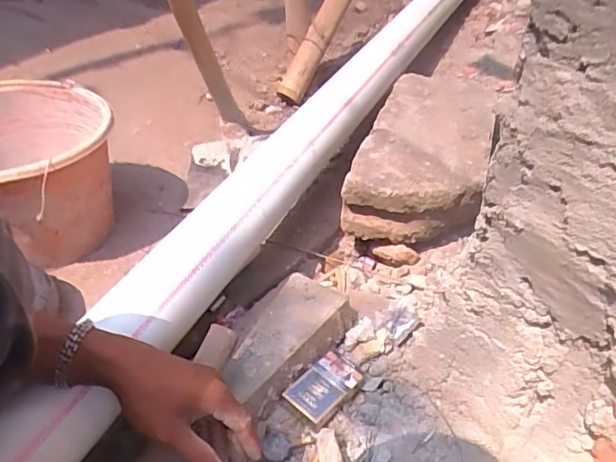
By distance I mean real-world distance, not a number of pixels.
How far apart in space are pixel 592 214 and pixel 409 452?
35.3cm

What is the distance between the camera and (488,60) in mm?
1155

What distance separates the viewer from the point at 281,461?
0.595m

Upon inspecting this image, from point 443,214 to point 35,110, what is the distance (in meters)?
0.661

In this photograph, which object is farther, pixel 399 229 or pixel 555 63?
pixel 399 229

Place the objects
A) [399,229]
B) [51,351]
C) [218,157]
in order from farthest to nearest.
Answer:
[218,157], [399,229], [51,351]

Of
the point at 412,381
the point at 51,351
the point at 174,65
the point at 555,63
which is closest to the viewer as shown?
the point at 555,63

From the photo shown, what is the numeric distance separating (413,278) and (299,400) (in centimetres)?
25.4

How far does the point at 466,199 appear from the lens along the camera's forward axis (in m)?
0.715

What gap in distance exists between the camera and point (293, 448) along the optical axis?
0.601m

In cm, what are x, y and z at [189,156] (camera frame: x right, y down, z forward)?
(-22.3, -14.0, 102.5)

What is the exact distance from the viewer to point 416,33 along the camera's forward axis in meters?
1.074

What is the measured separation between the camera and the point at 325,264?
814 millimetres

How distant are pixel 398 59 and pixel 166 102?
534 millimetres

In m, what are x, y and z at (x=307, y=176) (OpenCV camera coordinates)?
(0.000, -0.077, 0.756)

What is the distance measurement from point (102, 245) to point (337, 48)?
824 millimetres

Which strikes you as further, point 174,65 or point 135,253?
point 174,65

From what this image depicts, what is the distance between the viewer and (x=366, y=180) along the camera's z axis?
747mm

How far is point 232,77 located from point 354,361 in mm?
841

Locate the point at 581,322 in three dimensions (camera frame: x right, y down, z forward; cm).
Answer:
(21.9, 7.3, 41.0)

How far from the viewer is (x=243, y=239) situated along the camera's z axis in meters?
0.694

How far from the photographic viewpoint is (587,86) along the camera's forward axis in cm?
32.7
